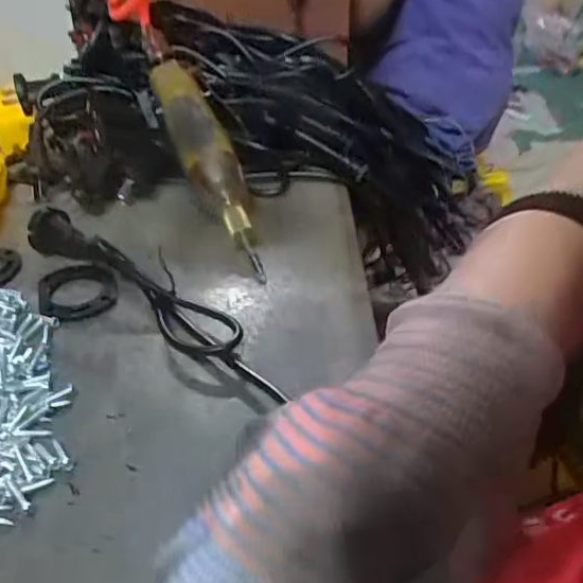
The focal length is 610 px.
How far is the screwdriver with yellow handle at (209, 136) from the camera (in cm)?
45.6
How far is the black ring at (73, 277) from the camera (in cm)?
40.1
